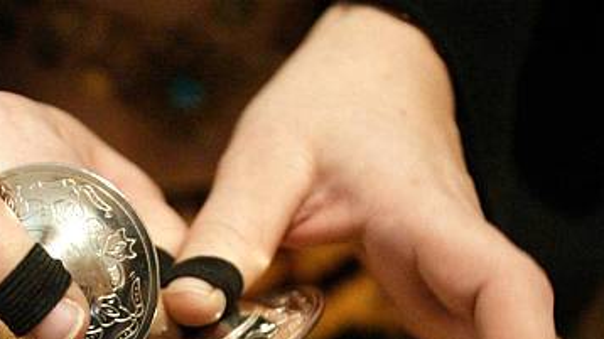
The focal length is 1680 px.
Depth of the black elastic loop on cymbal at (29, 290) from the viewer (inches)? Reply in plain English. That's 15.2 inches.
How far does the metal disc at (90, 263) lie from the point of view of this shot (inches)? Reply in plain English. Close to 16.3 inches.
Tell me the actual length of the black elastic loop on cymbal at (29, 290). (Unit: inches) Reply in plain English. It measures roughly 0.7 inches.
